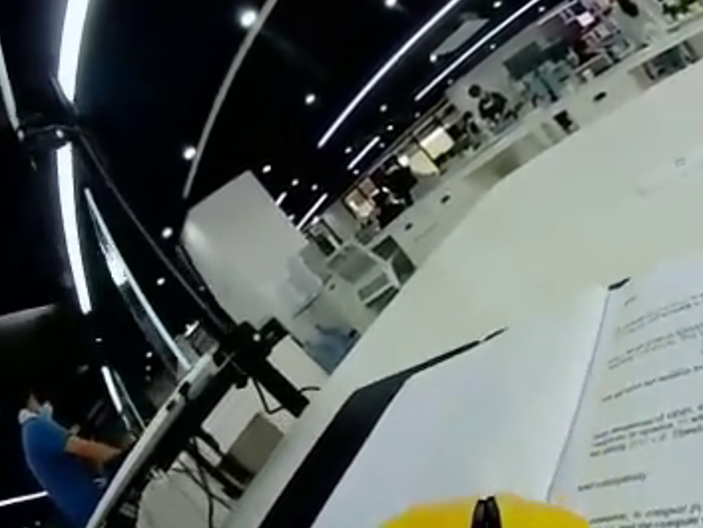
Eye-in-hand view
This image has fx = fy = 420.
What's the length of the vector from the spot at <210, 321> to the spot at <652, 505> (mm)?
About 571 millimeters, straight-line.
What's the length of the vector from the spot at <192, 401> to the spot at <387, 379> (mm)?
About 208 millimeters, straight-line.
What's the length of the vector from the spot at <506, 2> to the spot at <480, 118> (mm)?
About 2138 millimeters, straight-line.
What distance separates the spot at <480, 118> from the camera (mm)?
Roughly 5176 millimeters.
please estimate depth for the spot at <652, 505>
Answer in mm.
That's 74 millimeters.
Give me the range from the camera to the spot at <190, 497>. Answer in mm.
Depth: 1425 millimeters.
